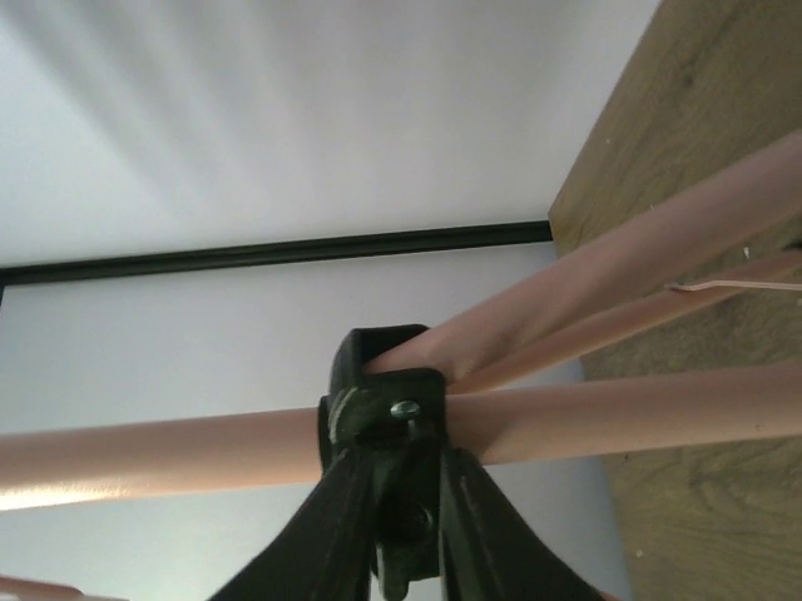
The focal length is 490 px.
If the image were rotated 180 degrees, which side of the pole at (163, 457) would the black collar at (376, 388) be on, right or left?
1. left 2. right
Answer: 1.
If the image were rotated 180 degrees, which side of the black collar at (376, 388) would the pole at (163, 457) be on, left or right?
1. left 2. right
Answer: 2.
